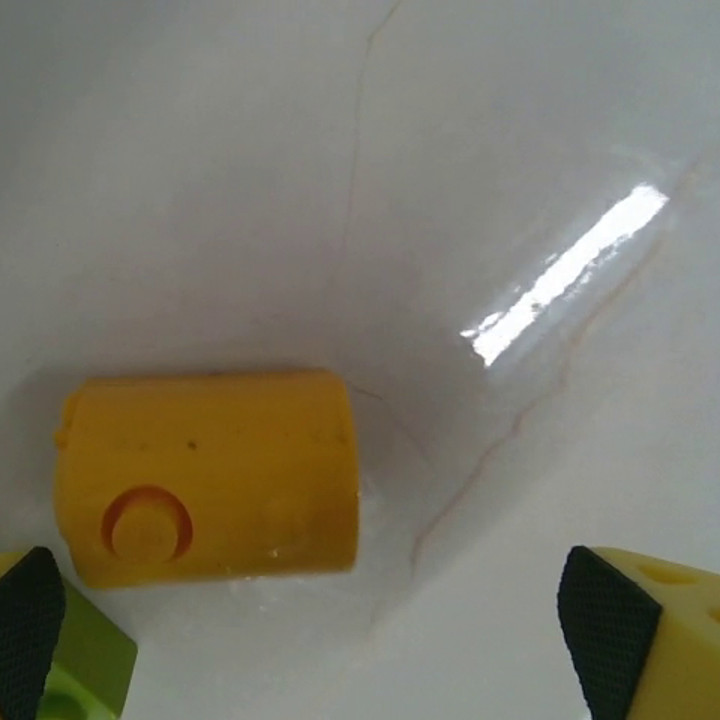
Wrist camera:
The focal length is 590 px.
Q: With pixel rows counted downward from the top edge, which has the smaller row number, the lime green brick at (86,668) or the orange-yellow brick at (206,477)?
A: the orange-yellow brick
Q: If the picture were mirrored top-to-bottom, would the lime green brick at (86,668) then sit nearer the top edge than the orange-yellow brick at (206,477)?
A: yes
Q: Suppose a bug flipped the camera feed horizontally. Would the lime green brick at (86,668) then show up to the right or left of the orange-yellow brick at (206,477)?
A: right
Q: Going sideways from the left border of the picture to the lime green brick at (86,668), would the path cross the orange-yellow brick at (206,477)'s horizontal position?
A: no
